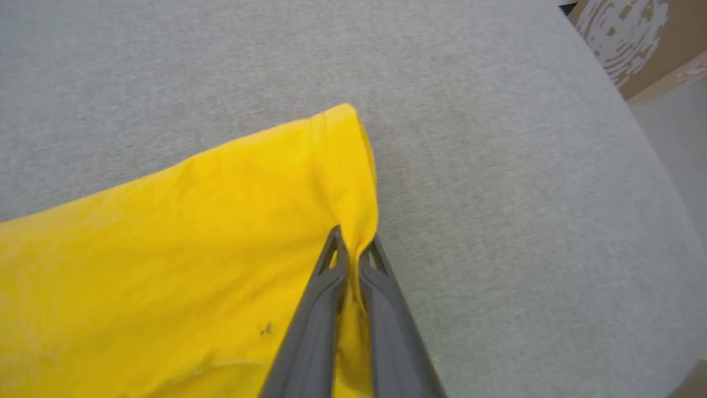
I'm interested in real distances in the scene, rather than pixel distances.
The estimated distance from the spot at pixel (479,324) to the spot at pixel (595,166) is 4.7 inches.
The camera is separated from the spot at pixel (584,60) by 7.1 inches.
Measured in 3D, the distance from the spot at pixel (543,189) to the spot at pixel (584,60) is 4.2 inches.
Along the camera's viewing axis, the spot at pixel (59,50) is 6.9 inches out.
